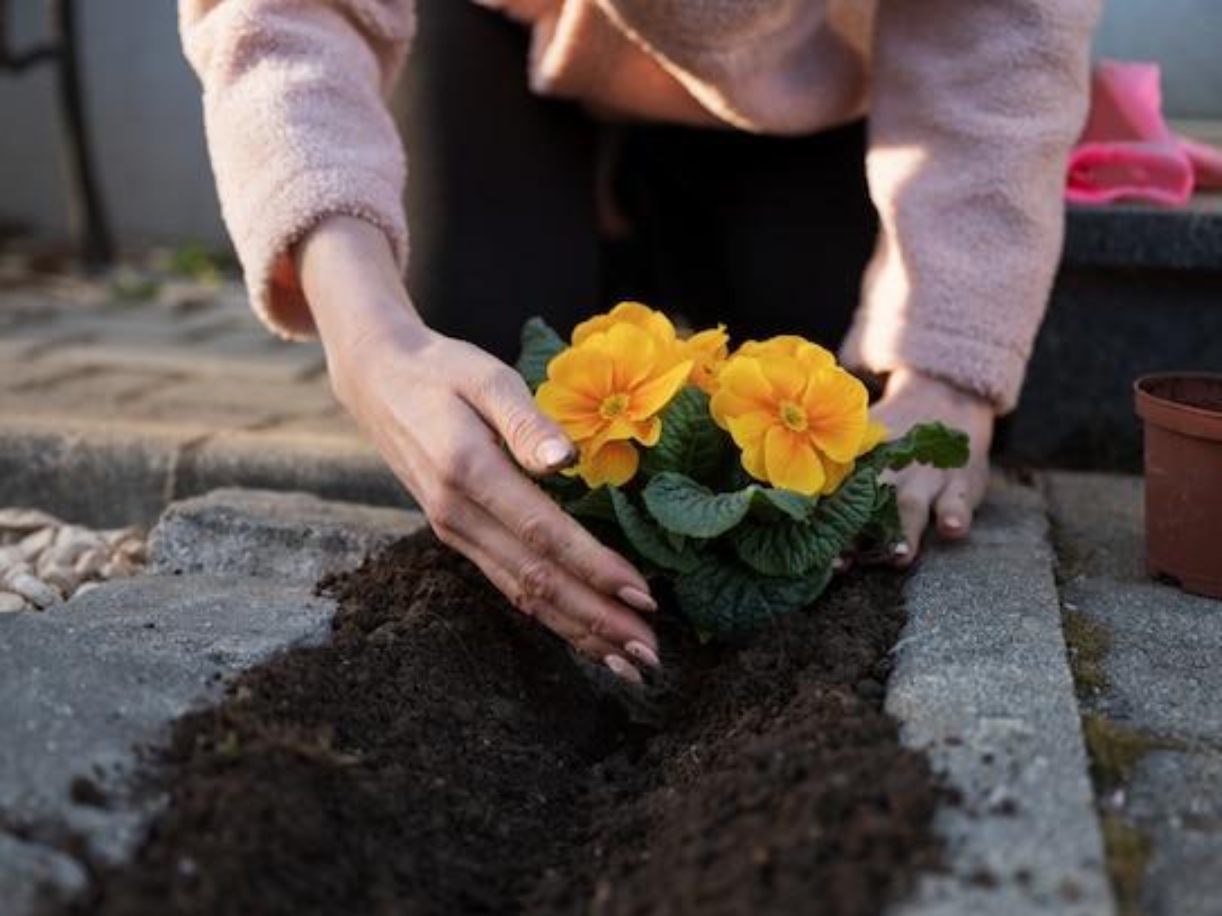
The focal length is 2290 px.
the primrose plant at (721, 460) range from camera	90.6 cm
